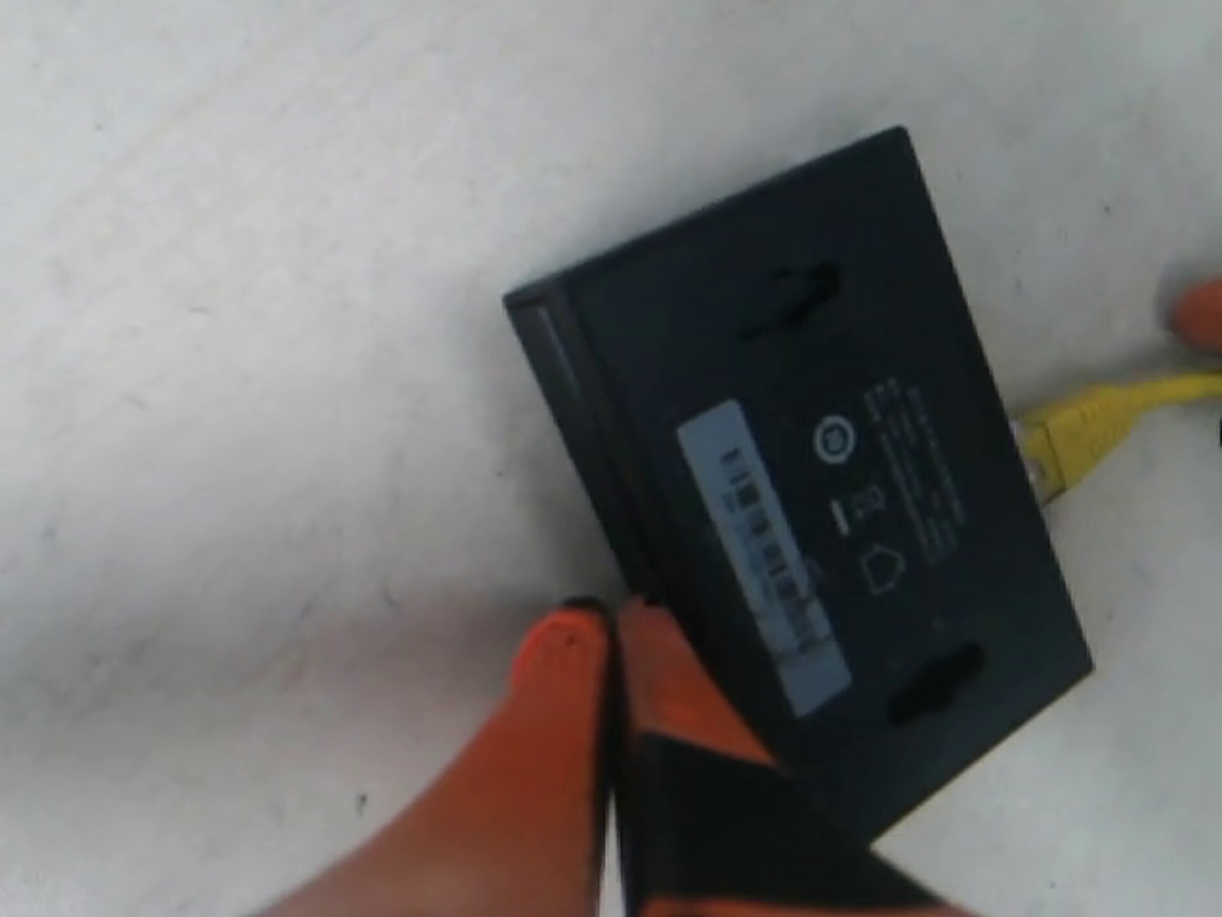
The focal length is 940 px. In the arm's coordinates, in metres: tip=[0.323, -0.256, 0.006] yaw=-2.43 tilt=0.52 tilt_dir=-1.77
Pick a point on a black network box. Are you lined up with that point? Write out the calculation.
Black network box: pixel (841, 383)
Spot straight below the gripper: (578, 638)
Offset right in the picture ~ 0.024 m
Offset up in the picture ~ 0.037 m
Picture right, in the arm's axes = (cos(yaw), sin(yaw)) = (cos(-2.43), sin(-2.43)) = (-0.757, -0.653)
Picture up, in the arm's axes = (-sin(yaw), cos(yaw)) = (0.653, -0.757)
Move = offset right * picture right + offset up * picture up = 0.024 * (-0.757, -0.653) + 0.037 * (0.653, -0.757) = (0.006, -0.044) m
New position = tip + move = (0.323, -0.256) + (0.006, -0.044) = (0.329, -0.300) m
Distance to move = sqrt(0.006**2 + (-0.044)**2) = 0.044 m
Lined up (within 0.02 m)? 0.044 >= 0.02, so no
